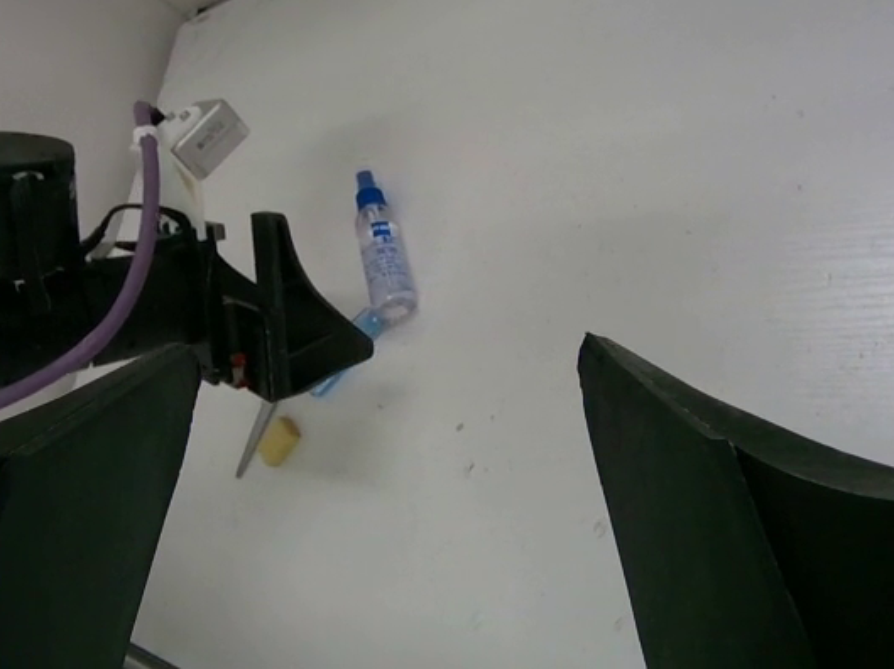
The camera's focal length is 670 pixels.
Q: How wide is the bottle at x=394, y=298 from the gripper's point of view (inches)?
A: ~1.2 inches
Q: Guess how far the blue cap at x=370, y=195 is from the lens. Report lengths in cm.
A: ~52.0 centimeters
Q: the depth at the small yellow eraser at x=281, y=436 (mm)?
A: ~510 millimeters
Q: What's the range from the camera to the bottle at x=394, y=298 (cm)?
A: ~46.9 centimeters
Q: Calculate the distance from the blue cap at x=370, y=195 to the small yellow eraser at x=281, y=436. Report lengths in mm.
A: ~198 millimeters
